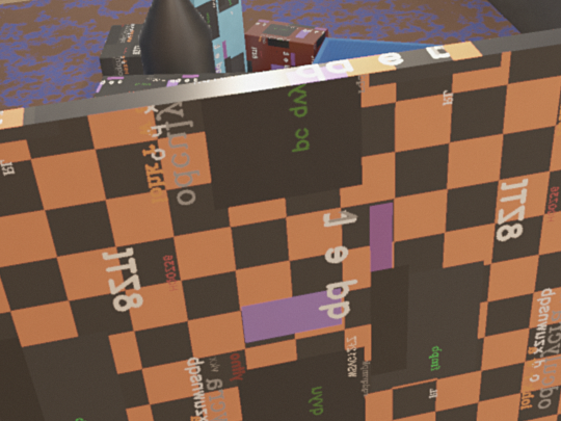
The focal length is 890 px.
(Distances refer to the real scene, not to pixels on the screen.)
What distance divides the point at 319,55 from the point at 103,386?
81.9cm

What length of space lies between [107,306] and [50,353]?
0.053 metres

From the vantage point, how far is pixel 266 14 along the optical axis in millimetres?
1648

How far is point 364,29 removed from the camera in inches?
61.76

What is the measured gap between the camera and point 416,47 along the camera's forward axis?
1.344m

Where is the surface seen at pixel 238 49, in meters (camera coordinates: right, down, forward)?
(-0.066, -0.253, 1.384)

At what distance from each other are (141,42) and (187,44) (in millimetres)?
58

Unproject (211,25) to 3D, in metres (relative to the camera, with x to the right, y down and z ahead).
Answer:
(-0.104, -0.277, 1.318)

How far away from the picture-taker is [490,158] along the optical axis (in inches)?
22.50

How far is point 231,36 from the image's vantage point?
4.464 feet

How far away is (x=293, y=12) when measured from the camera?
1.644 metres

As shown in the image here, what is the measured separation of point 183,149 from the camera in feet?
1.711

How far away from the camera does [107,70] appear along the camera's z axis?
120.7 centimetres

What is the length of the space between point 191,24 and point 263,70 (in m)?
0.397

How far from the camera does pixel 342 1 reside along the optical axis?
5.489ft

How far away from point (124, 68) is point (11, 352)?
68.3 cm

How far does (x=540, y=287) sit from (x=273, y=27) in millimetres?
856

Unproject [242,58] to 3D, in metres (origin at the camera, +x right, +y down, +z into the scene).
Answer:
(-0.060, -0.241, 1.399)
